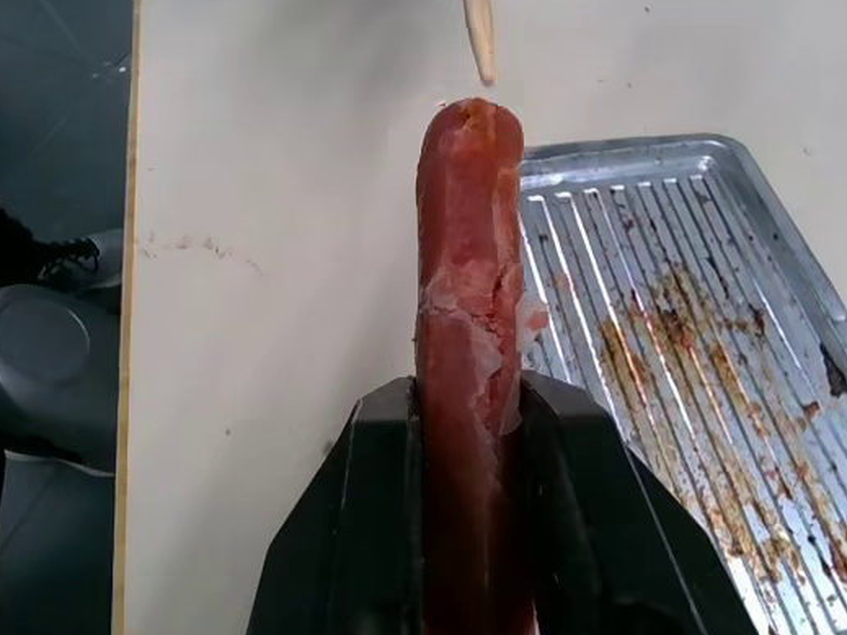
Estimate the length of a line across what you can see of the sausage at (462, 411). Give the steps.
Actual size ≈ 1.2 cm
Opposite edges: (422, 412), (518, 410)
Apparent size = √((518 - 422)² + (412 - 410)²) = 96 px
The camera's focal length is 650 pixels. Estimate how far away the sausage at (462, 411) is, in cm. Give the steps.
Depth = focal length × actual size / apparent size = 650 × 1.2 / 96 = 8.1 cm
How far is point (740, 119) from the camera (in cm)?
30.5
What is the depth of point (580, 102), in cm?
30.9
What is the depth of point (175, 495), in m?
0.22
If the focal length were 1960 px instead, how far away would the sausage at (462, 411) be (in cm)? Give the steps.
Depth = focal length × actual size / apparent size = 1960 × 1.2 / 96 = 24.5 cm
